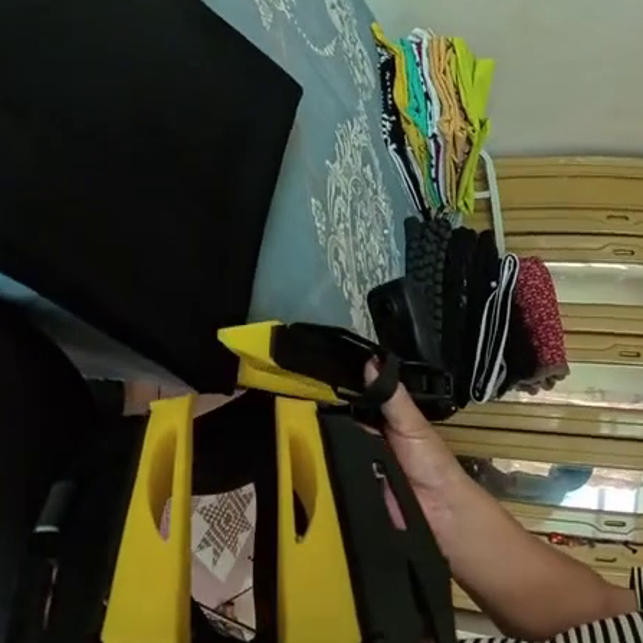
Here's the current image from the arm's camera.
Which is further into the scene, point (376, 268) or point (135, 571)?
point (376, 268)
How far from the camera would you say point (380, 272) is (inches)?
34.3 in
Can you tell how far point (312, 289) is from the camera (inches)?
21.2 in
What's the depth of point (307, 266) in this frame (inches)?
20.8 in
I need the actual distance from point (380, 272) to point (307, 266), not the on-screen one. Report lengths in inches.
14.7 in
